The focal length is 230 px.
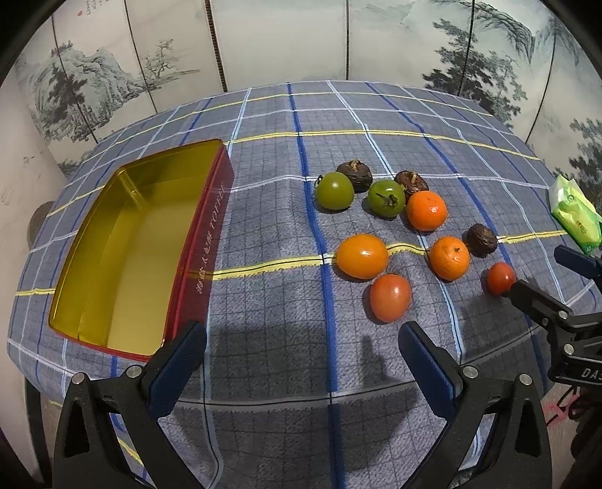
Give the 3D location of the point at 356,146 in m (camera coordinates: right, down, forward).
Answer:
(0.075, -0.150, 0.289)

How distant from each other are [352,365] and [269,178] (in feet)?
0.697

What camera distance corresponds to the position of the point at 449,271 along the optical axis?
16.0 centimetres

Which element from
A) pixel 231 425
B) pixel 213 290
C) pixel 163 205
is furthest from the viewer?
pixel 163 205

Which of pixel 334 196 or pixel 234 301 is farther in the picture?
pixel 334 196

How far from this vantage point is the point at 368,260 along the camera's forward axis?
0.162 metres

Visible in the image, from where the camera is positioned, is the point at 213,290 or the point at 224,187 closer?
the point at 213,290

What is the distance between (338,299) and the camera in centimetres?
17.2

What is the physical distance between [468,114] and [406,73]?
17.25 inches

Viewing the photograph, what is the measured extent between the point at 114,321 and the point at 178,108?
57.9 centimetres

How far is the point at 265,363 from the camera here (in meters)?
0.148

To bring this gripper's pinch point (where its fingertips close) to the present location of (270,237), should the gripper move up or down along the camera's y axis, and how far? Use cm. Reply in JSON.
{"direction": "up", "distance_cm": 5.0}

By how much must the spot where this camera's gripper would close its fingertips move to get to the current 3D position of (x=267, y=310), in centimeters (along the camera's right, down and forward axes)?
(-2.6, 0.8, 4.0)

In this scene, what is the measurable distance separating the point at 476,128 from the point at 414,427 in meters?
0.570

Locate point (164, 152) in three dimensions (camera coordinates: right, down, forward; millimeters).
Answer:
(-173, -129, 234)

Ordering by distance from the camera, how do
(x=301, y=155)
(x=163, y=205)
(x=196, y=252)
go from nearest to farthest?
(x=196, y=252), (x=163, y=205), (x=301, y=155)

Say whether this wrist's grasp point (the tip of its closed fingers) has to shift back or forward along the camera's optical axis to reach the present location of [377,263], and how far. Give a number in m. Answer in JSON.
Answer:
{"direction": "forward", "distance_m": 0.033}

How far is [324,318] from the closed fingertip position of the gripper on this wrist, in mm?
40

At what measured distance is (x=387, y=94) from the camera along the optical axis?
1.416 feet

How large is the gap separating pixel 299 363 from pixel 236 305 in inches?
2.66

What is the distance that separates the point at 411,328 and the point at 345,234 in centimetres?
12.5

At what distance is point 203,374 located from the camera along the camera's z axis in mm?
145

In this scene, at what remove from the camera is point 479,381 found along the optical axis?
0.053m

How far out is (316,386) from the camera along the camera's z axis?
0.447 ft

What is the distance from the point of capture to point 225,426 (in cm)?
12.2

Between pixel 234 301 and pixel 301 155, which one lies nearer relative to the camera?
pixel 234 301

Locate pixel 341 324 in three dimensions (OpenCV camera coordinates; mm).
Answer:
(29, 51, 161)
